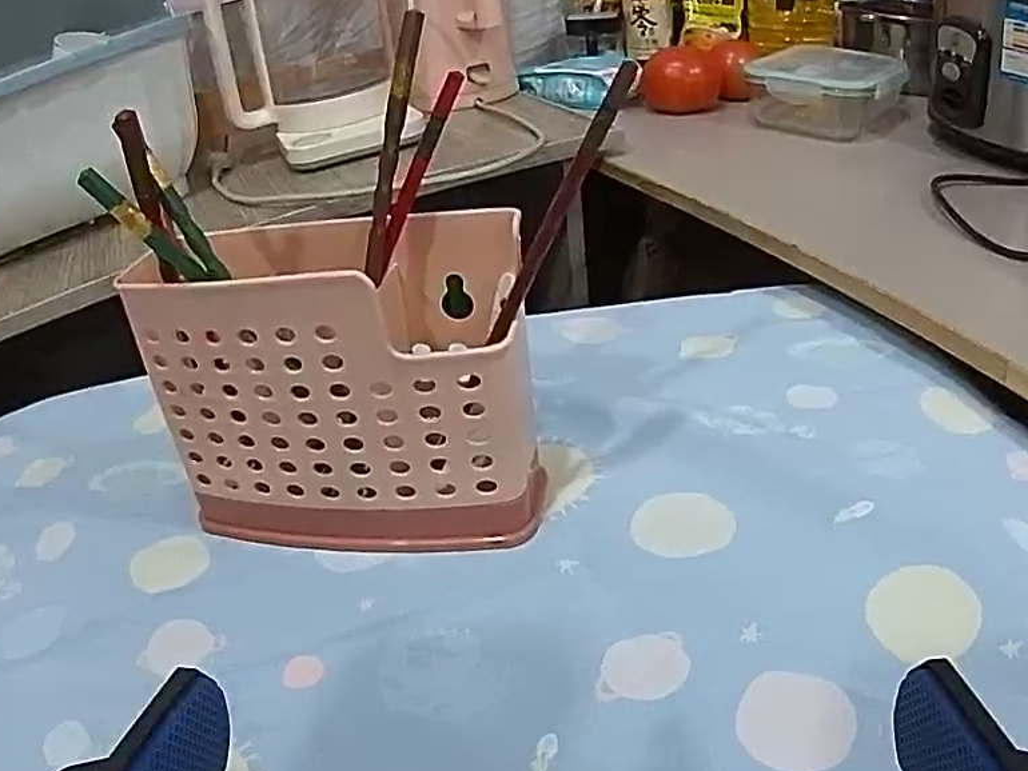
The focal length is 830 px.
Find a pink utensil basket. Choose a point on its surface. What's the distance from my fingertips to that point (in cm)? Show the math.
Where the fingertips would meet: at (571, 676), depth ≈ 12.9 cm
Pink utensil basket: at (309, 426), depth ≈ 36.5 cm
Ahead = object depth − fingertip depth = 36.5 − 12.9 = 23.6 cm
Right of the fingertips ≈ -11.7 cm
Down from the fingertips ≈ -4.7 cm
Straight-line distance = √(ahead² + right² + down²) = √(23.6² + (-11.7)² + (-4.7)²) = 26.8 cm
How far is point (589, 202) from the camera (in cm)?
85.7
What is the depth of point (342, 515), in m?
0.395
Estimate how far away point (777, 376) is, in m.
0.498
